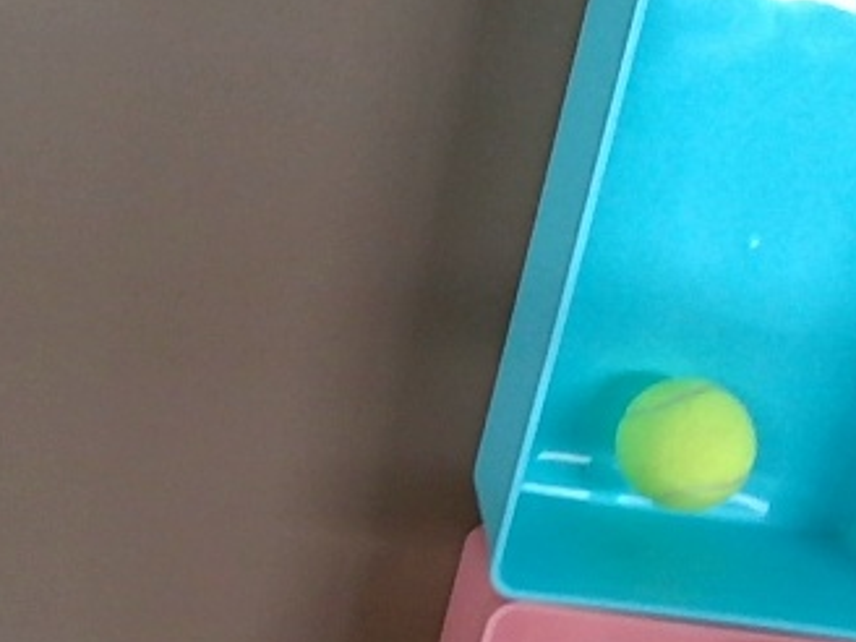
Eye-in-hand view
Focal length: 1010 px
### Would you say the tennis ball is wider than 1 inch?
Yes

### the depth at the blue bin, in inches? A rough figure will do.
Approx. 20 inches

